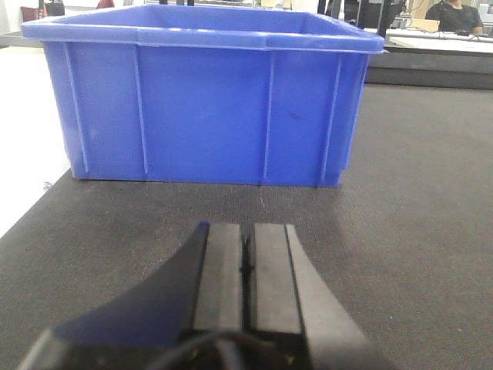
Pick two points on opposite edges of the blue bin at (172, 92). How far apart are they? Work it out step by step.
Real span ~ 31.3 cm
Endpoints: (53, 89), (360, 99)
Span in pixels = sqrt((360 - 53)**2 + (99 - 89)**2) = 307 px
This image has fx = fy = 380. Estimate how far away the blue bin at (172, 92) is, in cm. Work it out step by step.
Depth = focal length * real span / span in pixels = 380 * 31.3 / 307 = 38.7 cm
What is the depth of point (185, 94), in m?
0.389
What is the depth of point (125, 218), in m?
0.371
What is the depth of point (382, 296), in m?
0.292
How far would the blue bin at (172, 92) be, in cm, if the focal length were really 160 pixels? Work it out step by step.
Depth = focal length * real span / span in pixels = 160 * 31.3 / 307 = 16.3 cm
